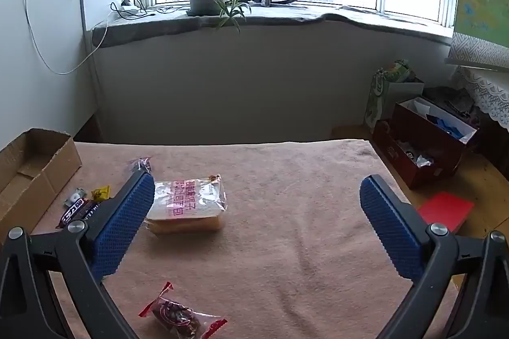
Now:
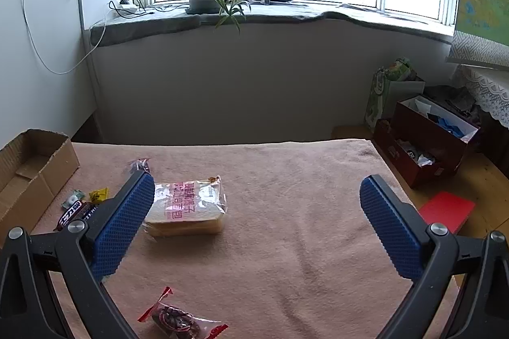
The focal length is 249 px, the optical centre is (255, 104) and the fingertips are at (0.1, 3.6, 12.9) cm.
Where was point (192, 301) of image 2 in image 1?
[191, 297]
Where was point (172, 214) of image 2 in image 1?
[174, 211]
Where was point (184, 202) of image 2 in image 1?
[185, 199]
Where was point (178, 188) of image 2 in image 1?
[179, 186]
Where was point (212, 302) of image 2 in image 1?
[212, 298]
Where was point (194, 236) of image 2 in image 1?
[194, 232]
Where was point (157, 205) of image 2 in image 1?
[159, 203]
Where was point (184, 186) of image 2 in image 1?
[185, 184]
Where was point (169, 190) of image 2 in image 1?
[170, 188]
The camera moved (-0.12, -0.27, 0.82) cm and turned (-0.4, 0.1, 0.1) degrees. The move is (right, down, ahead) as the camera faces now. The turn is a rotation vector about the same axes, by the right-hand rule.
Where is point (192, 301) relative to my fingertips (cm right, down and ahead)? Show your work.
Same point in image 1: (191, 297)
Lens distortion: too large to triangulate
Depth by eye ≈ 19.8 cm
Right of the camera ≈ -6.8 cm
Down from the camera ≈ 21.3 cm
Offset = (right, down, depth) - fingertips = (-6.8, 21.3, 19.8) - (0.1, 3.6, 12.9) = (-6.9, 17.7, 6.9) cm
Is that point where the fingertips would close? no
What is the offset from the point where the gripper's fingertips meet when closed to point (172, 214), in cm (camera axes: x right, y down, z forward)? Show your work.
Same point in image 1: (174, 211)
Lens distortion: too large to triangulate
Depth by eye ≈ 27.0 cm
Right of the camera ≈ -10.0 cm
Down from the camera ≈ 13.5 cm
Offset = (right, down, depth) - fingertips = (-10.0, 13.5, 27.0) - (0.1, 3.6, 12.9) = (-10.1, 9.9, 14.1) cm
Is that point where the fingertips would close? no
